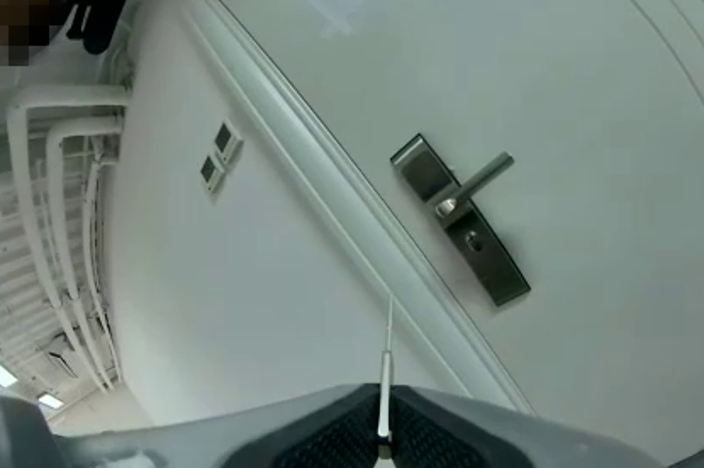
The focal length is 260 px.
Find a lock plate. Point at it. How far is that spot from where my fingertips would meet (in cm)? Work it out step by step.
Where the fingertips would meet: at (372, 375), depth: about 10.7 cm
Lock plate: at (418, 163), depth: about 41.3 cm
Forward = object depth - fingertip depth = 41.3 - 10.7 = 30.6 cm
Right of the fingertips: about 5.6 cm
Down from the fingertips: about -20.7 cm
Straight-line distance = sqrt(forward^2 + right^2 + down^2) = sqrt(30.6^2 + 5.6^2 + (-20.7)^2) = 37.4 cm
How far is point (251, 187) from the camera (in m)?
0.562
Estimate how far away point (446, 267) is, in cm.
46.0
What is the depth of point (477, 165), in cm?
38.7
